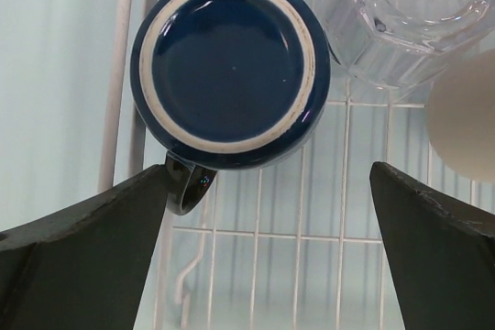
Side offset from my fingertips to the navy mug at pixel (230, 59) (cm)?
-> left by 1.4 cm
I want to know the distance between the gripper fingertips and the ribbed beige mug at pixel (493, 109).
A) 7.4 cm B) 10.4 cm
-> B) 10.4 cm
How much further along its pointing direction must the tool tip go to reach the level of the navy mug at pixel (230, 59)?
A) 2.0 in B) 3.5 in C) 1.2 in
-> C) 1.2 in
